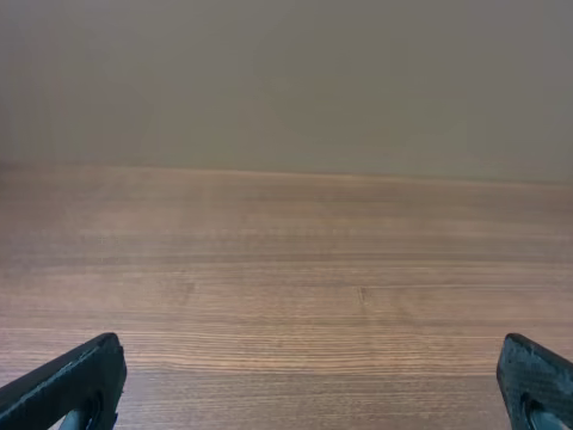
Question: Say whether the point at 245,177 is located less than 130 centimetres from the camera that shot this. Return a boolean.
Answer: True

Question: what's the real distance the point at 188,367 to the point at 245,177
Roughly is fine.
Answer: Roughly 35 centimetres

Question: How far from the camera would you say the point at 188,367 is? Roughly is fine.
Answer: Roughly 30 centimetres

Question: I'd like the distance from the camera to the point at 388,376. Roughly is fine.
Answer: Roughly 29 centimetres

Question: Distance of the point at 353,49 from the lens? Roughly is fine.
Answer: Roughly 53 centimetres

